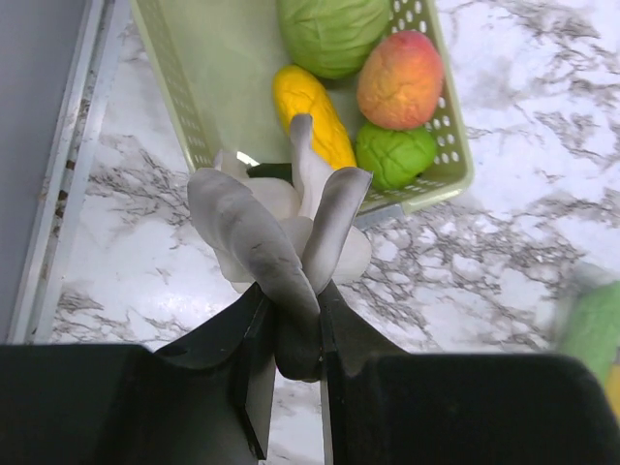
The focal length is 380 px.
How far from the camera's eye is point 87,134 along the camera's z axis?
0.354 m

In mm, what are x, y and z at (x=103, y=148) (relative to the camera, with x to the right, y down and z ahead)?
(-191, -81, 343)

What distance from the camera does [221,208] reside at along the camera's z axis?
0.119 meters

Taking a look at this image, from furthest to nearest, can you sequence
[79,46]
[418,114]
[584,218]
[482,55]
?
[584,218], [482,55], [79,46], [418,114]

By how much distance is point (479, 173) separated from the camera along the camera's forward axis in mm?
387

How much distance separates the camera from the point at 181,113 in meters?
0.285

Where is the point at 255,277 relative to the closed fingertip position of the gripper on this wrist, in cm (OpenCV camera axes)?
(-1.1, -0.7, -3.6)

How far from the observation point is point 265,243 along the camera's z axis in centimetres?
11.0

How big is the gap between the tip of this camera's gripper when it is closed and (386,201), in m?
0.187

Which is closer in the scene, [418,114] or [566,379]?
[566,379]

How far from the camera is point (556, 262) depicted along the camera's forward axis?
0.411 metres

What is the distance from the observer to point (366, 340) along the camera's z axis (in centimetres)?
8.2

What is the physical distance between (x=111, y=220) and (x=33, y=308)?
12.1 cm

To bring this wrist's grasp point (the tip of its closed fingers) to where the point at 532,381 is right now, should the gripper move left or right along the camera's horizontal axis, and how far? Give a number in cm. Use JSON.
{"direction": "right", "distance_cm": 2.5}

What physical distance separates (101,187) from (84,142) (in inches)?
1.91

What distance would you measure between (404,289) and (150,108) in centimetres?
30.2

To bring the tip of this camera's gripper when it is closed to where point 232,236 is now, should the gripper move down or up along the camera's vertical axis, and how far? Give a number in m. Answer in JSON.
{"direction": "up", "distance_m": 0.019}

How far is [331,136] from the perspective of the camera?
0.319 meters

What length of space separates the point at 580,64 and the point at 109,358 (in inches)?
19.47

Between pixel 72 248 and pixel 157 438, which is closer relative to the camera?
pixel 157 438

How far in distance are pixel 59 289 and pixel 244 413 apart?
36.7 centimetres

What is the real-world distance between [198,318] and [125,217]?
4.66 inches

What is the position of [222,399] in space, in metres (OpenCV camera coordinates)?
(-0.013, 0.023, 0.053)

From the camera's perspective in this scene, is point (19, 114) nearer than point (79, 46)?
Yes

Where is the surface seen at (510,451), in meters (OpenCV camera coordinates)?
(0.015, 0.016, 0.029)

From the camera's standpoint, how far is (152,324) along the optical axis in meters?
0.370

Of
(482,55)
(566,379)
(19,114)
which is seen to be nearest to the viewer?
(566,379)
